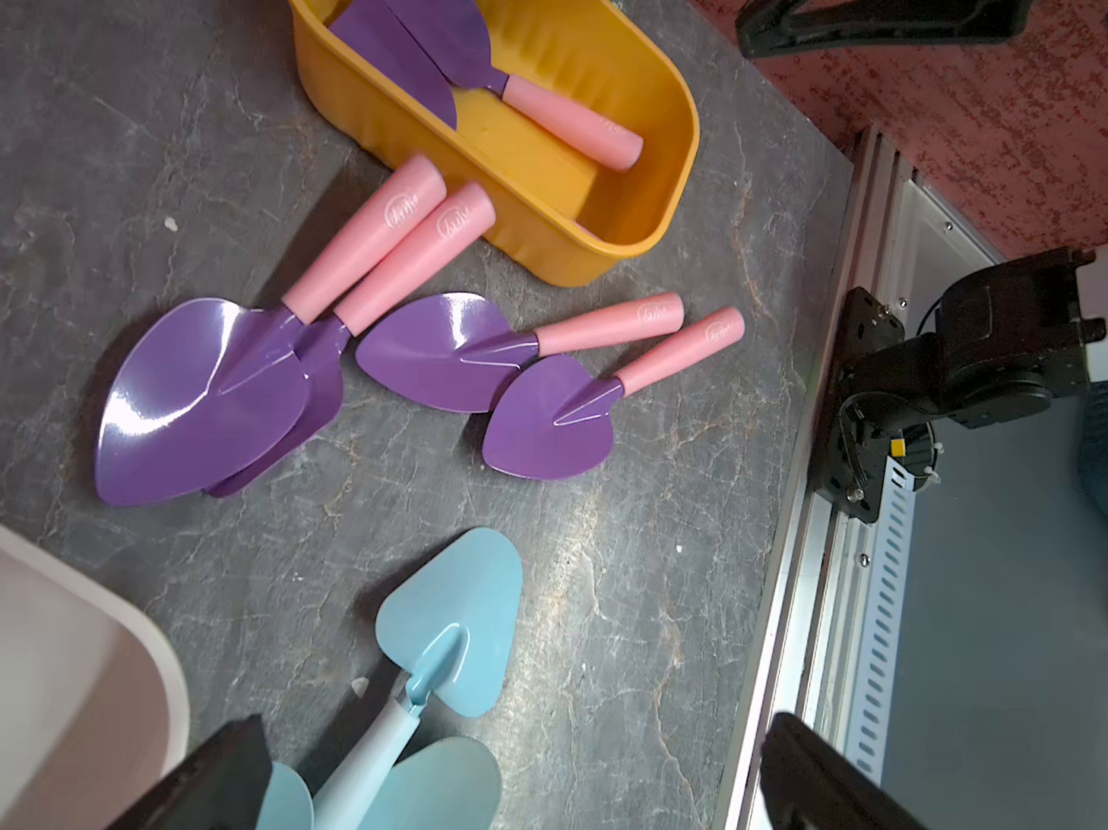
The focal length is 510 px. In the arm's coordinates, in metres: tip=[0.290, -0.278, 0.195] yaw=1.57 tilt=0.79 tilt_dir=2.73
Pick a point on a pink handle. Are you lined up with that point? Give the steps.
Pink handle: pixel (411, 191)
Spot straight below the gripper: (381, 649)
Gap right in the picture ≈ 0.000 m
Gap up in the picture ≈ 0.211 m
Picture right, in the arm's axes = (cos(yaw), sin(yaw)) = (cos(1.57), sin(1.57)) = (0.001, 1.000)
Picture up, in the arm's axes = (-sin(yaw), cos(yaw)) = (-1.000, 0.001)
Move = gap right × picture right + gap up × picture up = 0.000 × (0.001, 1.000) + 0.211 × (-1.000, 0.001) = (-0.211, 0.000) m
Goal = tip + move = (0.290, -0.278) + (-0.211, 0.000) = (0.079, -0.278) m
Length of the move = √((-0.211)² + 0.000²) = 0.211 m
Lined up (within 0.02 m)? 0.211 ≥ 0.02, so no
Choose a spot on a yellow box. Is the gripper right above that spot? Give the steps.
Yellow box: pixel (584, 45)
Spot straight below the gripper: (381, 649)
Gap right in the picture ≈ 0.114 m
Gap up in the picture ≈ 0.363 m
Picture right, in the arm's axes = (cos(yaw), sin(yaw)) = (cos(1.57), sin(1.57)) = (0.001, 1.000)
Picture up, in the arm's axes = (-sin(yaw), cos(yaw)) = (-1.000, 0.001)
Move = gap right × picture right + gap up × picture up = 0.114 × (0.001, 1.000) + 0.363 × (-1.000, 0.001) = (-0.363, 0.114) m
Goal = tip + move = (0.290, -0.278) + (-0.363, 0.114) = (-0.073, -0.164) m
Length of the move = √((-0.363)² + 0.114²) = 0.380 m
Lined up (within 0.02 m)? 0.380 ≥ 0.02, so no
